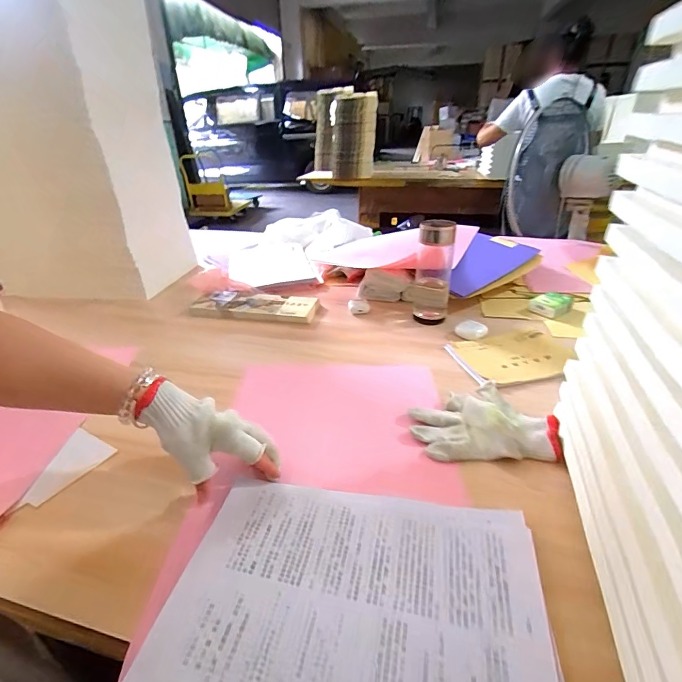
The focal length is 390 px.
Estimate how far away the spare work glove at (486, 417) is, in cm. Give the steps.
Endpoints: (410, 427), (559, 427)
Actual size ≈ 19.0 cm
Size in pixels = 559 − 410 = 149 px
Distance from the camera = focal length × actual size / size in pixels = 390 × 19.0 / 149 = 49.7 cm
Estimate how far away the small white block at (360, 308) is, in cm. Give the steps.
Endpoints: (347, 307), (370, 307)
Actual size ≈ 4.8 cm
Size in pixels = 370 − 347 = 23 px
Distance from the camera = focal length × actual size / size in pixels = 390 × 4.8 / 23 = 81.4 cm
